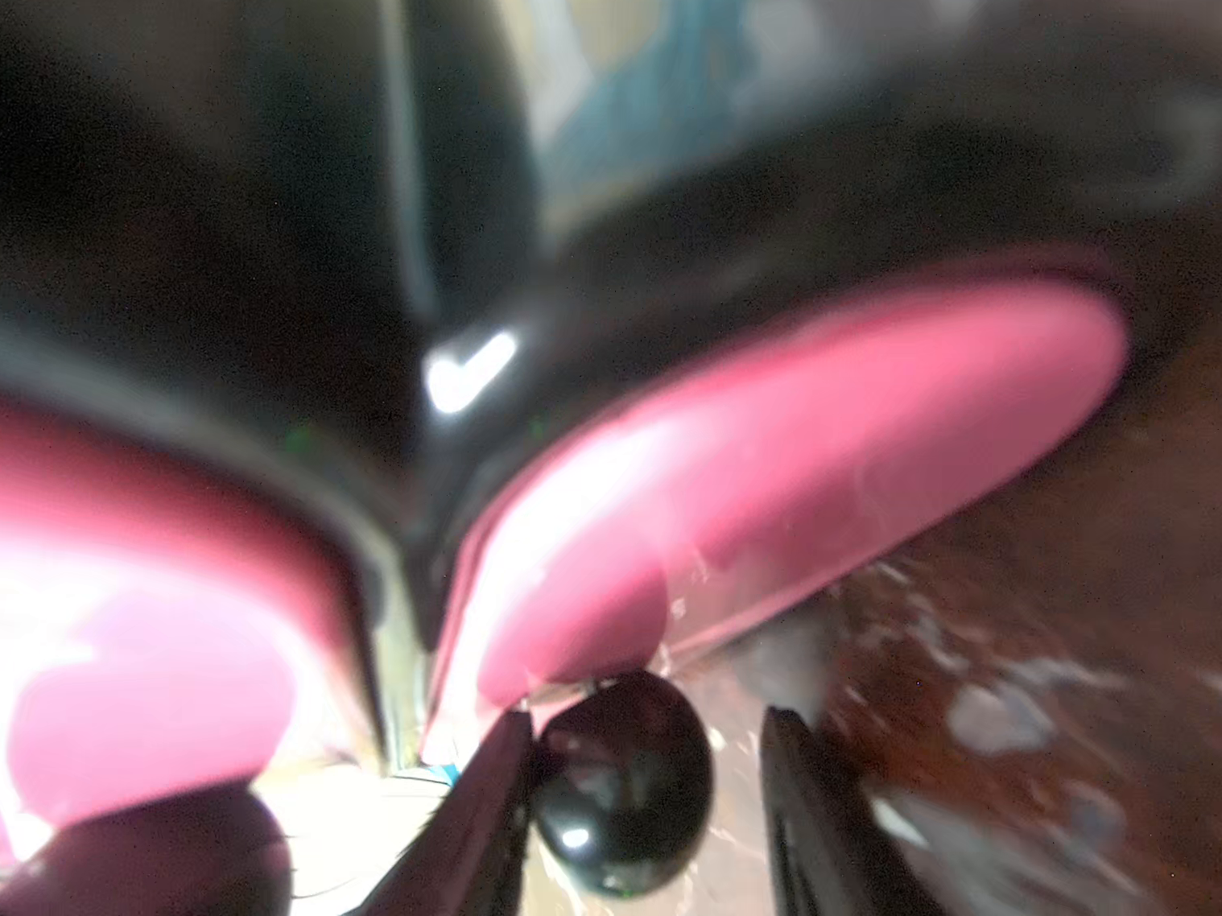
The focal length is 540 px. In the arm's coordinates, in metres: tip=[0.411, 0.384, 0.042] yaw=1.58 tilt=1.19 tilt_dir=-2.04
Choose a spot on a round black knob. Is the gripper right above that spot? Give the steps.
Round black knob: at (621, 794)
Where the gripper would land: (648, 735)
Offset right in the image ≈ 0.012 m, ignoring height (the point only appears left of the landing spot because of the viewpoint)
Offset up in the image ≈ -0.001 m
Image right, in the arm's axes = (cos(yaw), sin(yaw)) = (cos(1.58), sin(1.58)) = (-0.009, 1.000)
Image up, in the arm's axes = (-sin(yaw), cos(yaw)) = (-1.000, -0.009)
Move = offset right × image right + offset up × image up = 0.012 × (-0.009, 1.000) + (-0.001) × (-1.000, -0.009) = (0.001, 0.012) m
New position = tip + move = (0.411, 0.384) + (0.001, 0.012) = (0.412, 0.396) m
Length of the move = √(0.001² + 0.012²) = 0.012 m
Lined up (within 0.02 m)? 0.012 < 0.02, so yes
